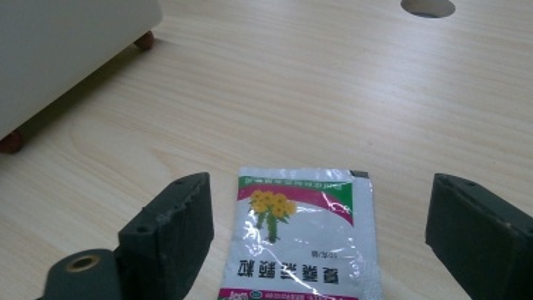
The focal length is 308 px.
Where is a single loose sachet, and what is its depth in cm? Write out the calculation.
Location: (300, 247)
Opposite edges: (230, 248), (377, 253)
Apparent size = √((377 − 230)² + (253 − 248)²) = 147 px
True size ≈ 6.7 cm
Distance from the camera = focal length × true size / apparent size = 308 × 6.7 / 147 = 14.0 cm
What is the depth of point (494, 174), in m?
0.17
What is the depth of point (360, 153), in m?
0.18
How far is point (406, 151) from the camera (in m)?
0.18
